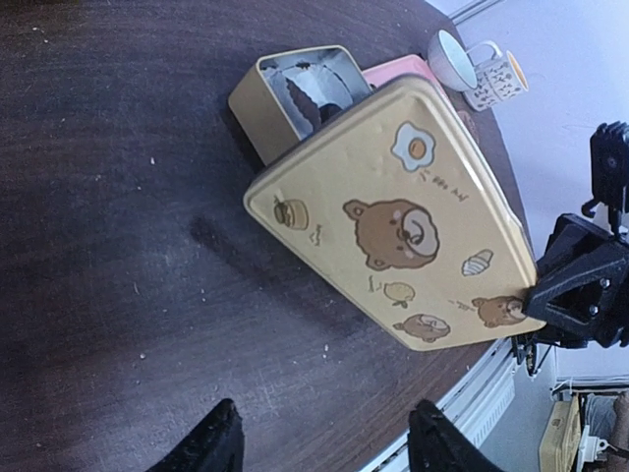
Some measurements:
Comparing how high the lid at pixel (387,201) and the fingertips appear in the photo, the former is higher.
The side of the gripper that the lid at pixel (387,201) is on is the right.
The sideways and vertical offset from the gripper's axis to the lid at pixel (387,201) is 2.9cm right and 4.3cm up.
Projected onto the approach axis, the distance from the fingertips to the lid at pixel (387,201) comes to 8.7cm.
